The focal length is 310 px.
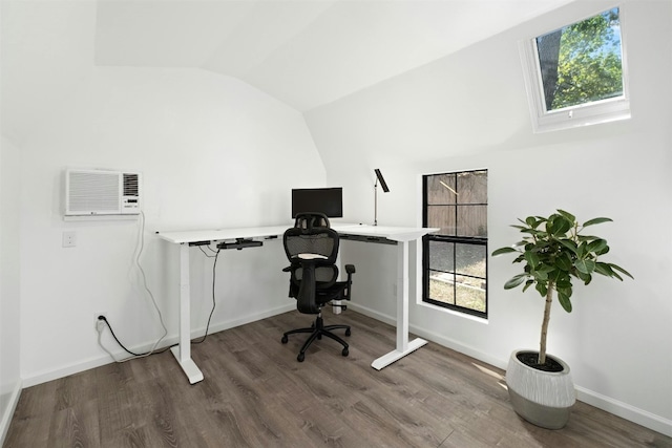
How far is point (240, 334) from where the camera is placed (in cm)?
328

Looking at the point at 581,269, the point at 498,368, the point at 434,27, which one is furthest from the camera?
the point at 498,368

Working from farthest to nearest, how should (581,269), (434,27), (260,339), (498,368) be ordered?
(260,339) → (498,368) → (434,27) → (581,269)

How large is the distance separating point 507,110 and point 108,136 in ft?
10.8

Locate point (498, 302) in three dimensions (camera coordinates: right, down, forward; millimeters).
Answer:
(1400, 680, 2646)

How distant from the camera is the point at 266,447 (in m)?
1.77

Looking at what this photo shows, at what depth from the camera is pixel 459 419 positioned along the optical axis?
201 centimetres

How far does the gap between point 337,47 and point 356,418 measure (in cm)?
276

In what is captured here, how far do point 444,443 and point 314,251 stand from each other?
1.64 meters

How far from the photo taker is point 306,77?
120 inches

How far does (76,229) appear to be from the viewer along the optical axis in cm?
250

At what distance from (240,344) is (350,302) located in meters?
1.55

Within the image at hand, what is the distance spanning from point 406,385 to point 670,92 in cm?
250

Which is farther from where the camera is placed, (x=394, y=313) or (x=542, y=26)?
(x=394, y=313)

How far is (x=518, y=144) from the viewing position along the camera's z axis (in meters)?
2.44

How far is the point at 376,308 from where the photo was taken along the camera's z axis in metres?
3.75

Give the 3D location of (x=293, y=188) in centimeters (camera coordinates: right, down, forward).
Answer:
(-55, -46, 395)

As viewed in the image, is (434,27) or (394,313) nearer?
(434,27)

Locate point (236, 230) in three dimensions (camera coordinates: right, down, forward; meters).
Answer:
(-1.03, 0.07, 3.19)

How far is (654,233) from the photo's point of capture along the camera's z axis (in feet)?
6.23

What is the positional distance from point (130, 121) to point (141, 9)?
1131mm

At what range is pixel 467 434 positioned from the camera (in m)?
1.88
